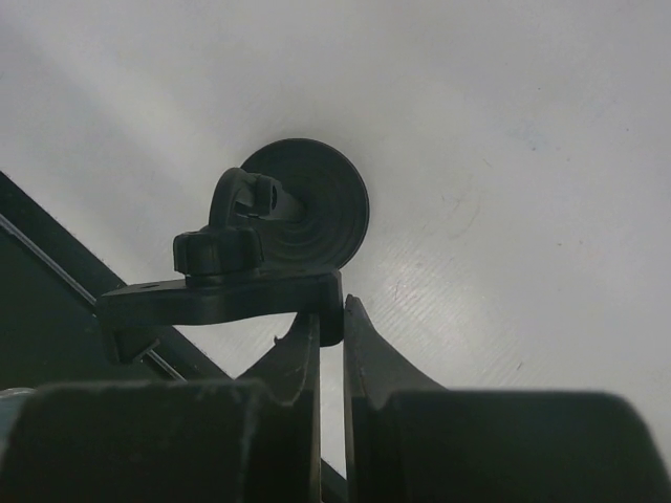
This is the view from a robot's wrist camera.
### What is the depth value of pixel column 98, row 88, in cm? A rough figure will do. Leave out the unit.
33

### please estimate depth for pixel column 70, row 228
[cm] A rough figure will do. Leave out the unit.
34

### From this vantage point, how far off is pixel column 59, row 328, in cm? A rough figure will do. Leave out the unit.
34

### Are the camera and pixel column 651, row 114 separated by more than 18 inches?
No.

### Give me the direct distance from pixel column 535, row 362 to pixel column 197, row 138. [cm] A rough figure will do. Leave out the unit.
32

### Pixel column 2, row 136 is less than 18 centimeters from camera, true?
No.

